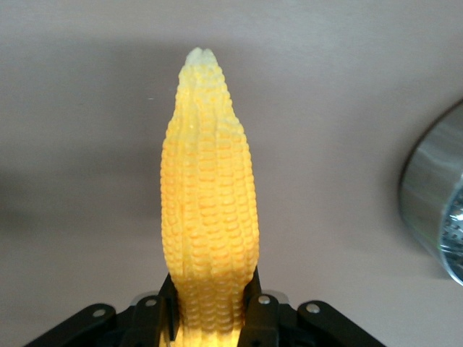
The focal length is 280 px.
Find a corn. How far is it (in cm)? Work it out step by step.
Pixel: (207, 193)
Edge pixels: (162, 201), (255, 194)
Span in pixels = sqrt((255 - 162)**2 + (201 - 194)**2) = 93 px
Real span ~ 4.3 cm
Depth = focal length * real span / span in pixels = 280 * 4.3 / 93 = 12.9 cm
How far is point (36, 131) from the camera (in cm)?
32.2
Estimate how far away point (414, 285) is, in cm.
41.1
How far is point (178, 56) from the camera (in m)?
0.285
